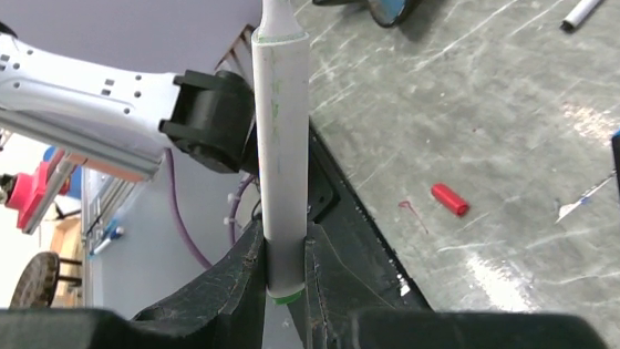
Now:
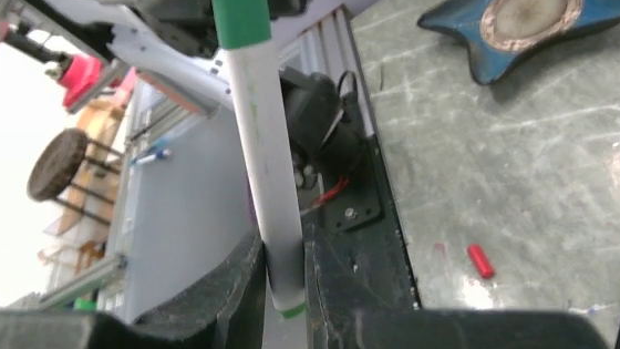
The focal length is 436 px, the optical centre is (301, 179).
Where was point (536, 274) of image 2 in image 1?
[512, 186]
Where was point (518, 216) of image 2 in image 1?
[472, 137]
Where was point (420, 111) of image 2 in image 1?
[344, 84]
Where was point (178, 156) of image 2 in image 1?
[131, 231]
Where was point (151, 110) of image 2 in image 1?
[99, 198]
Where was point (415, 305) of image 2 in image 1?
[399, 276]
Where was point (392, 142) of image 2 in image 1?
[327, 124]
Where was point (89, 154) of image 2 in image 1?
[64, 274]
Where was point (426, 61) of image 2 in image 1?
[336, 37]
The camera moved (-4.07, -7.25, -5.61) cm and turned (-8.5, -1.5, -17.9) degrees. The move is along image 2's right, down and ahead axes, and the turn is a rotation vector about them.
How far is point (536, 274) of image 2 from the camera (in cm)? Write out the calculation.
Match in image 1: (512, 186)
Lens distortion: small
Corrected for the turn = (512, 186) rotated by (8.5, 1.5, 17.9) degrees = (523, 189)
Parallax in y = 189 − 274 = -85 px
Pixels from centre = 189 − 179 = 10 px
Depth = (focal length × move down − pixels from centre × move ahead) / parallax = (436 × (-7.25) − 10 × (-5.61)) / (-85) = (-3161 − (-56.1)) / (-85) = -3104.9 / (-85) = 36.5 cm
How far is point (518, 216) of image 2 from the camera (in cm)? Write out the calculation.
Match in image 1: (472, 137)
Lens distortion: small
Corrected for the turn = (472, 137) rotated by (8.5, 1.5, 17.9) degrees = (503, 129)
Parallax in y = 129 − 216 = -87 px
Pixels from centre = 129 − 179 = -50 px
Depth = (focal length × move down − pixels from centre × move ahead) / parallax = (436 × (-7.25) − (-50) × (-5.61)) / (-87) = (-3161 − 280.5) / (-87) = -3441.5 / (-87) = 39.6 cm
